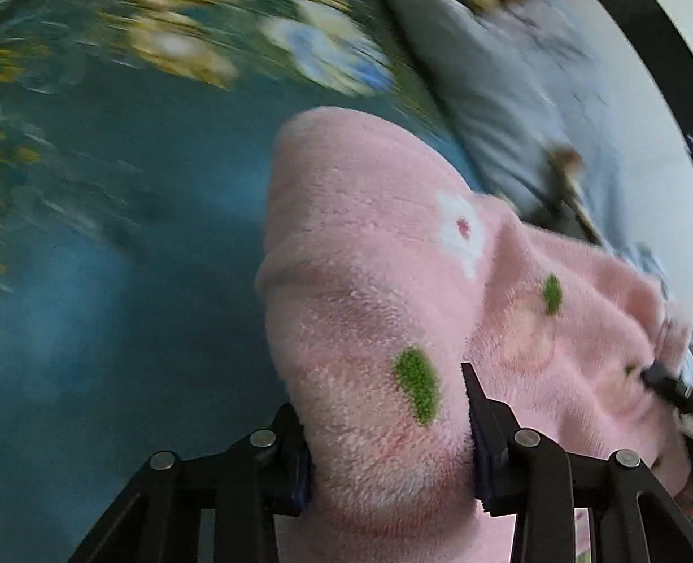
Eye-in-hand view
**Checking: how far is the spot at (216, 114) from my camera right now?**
That's 0.271 m.

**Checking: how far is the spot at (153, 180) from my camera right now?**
That's 0.221 m.

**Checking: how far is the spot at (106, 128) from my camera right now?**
That's 0.203 m.

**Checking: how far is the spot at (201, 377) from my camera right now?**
That's 0.205 m.

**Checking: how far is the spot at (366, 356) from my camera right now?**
That's 0.087 m.

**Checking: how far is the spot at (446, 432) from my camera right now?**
That's 0.078 m.

